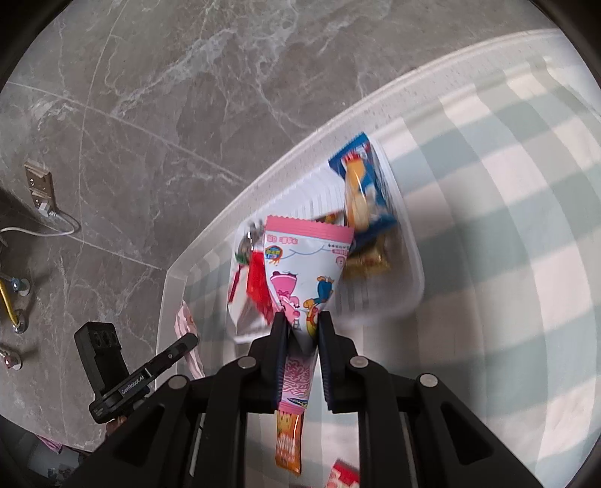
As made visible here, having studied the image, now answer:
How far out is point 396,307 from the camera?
158 mm

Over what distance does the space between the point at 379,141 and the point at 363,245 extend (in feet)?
0.465

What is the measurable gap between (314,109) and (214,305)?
1.282ft

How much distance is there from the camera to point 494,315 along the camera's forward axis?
0.121 meters

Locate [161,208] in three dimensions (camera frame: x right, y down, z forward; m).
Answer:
(-0.266, -0.093, 0.373)

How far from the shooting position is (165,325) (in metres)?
0.553

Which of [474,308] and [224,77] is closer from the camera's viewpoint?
[474,308]

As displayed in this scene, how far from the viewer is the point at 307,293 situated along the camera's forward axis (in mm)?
113

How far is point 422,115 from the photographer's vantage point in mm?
200

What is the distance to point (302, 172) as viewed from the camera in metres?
0.301

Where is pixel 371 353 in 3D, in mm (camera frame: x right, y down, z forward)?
(63, 86, 186)

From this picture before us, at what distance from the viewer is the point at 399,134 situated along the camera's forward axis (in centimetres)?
22.6

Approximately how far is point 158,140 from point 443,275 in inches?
14.47

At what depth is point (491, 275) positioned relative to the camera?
0.131 m

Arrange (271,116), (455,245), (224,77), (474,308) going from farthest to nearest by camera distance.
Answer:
(271,116) → (224,77) → (455,245) → (474,308)

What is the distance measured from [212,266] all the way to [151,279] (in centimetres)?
26.4

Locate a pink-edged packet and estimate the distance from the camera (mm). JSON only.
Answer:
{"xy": [304, 270], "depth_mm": 117}

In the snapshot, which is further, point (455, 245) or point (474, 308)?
point (455, 245)
